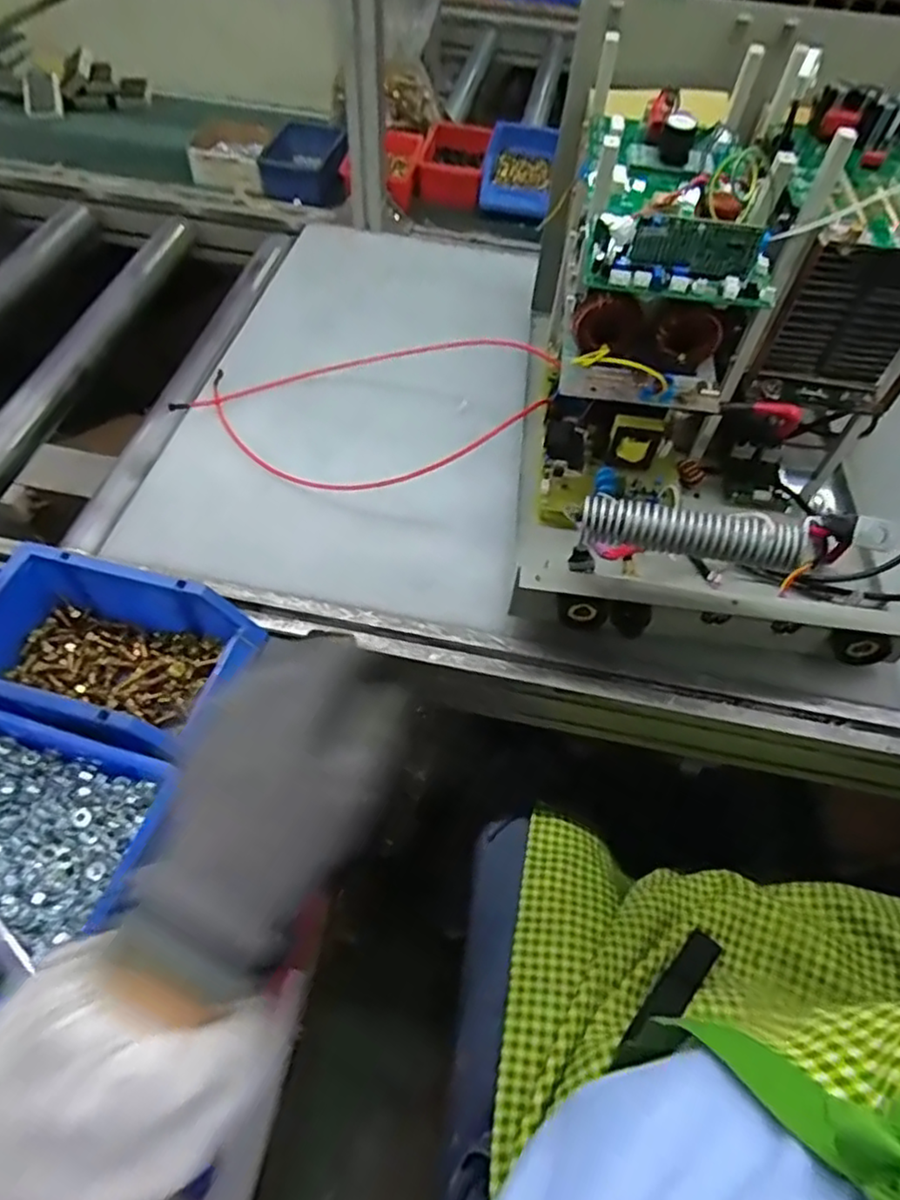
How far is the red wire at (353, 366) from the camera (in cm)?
65.7
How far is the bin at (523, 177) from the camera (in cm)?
95.3
